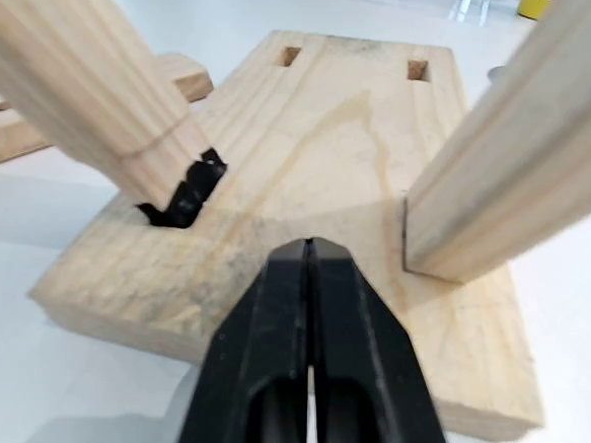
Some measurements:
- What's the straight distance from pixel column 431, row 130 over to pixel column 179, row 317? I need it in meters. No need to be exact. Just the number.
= 0.14
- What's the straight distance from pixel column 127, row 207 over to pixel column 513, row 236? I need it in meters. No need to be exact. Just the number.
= 0.12
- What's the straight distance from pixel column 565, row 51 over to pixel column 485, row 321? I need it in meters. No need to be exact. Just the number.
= 0.07
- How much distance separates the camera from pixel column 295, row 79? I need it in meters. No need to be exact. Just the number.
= 0.18
